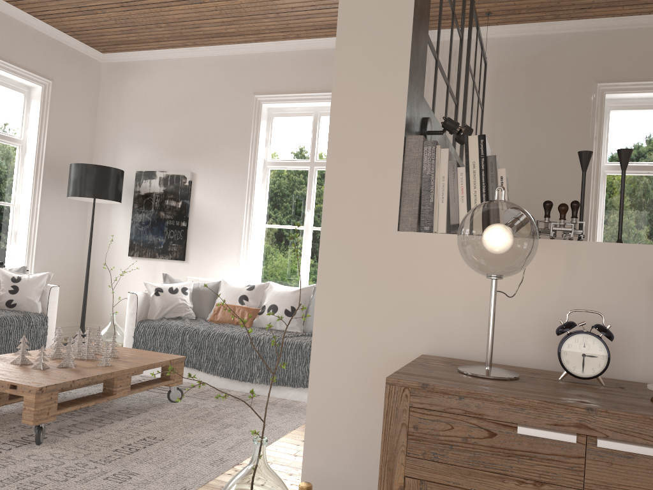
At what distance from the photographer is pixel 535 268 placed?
1.45 m

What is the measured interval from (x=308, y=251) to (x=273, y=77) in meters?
1.73

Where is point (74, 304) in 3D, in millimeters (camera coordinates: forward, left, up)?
(6108, 2724, -644)

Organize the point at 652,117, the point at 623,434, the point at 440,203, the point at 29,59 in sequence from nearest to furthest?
the point at 623,434, the point at 440,203, the point at 652,117, the point at 29,59

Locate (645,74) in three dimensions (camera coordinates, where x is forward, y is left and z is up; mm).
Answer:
(4400, -2483, 1322)

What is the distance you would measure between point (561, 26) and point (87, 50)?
4678 mm

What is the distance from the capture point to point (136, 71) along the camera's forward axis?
6103 mm

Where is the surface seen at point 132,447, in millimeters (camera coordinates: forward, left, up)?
(2782, 955, -996)

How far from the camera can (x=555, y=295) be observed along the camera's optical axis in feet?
4.70

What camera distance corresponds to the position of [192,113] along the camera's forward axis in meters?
5.82

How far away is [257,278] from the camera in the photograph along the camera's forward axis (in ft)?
18.5

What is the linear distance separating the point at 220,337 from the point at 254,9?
2.75 meters

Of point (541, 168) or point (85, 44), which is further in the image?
point (85, 44)

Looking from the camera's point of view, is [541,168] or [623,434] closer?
[623,434]

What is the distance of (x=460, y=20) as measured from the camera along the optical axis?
3.15 m

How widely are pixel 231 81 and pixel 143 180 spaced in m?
1.38

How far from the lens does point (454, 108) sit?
10.3 ft

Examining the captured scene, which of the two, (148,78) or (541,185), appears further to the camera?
(148,78)

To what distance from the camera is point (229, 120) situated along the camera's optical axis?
5660mm

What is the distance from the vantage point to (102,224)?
20.1 feet

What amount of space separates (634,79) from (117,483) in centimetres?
450

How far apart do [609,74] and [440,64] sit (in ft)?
8.47

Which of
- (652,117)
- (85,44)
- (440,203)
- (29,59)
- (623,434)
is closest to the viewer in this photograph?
(623,434)
